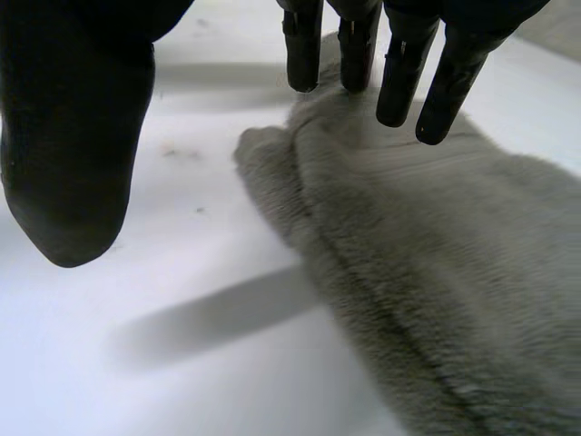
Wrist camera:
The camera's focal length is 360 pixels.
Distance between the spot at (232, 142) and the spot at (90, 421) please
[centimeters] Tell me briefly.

24.1 cm or so.

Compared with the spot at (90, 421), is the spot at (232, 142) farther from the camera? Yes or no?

Yes

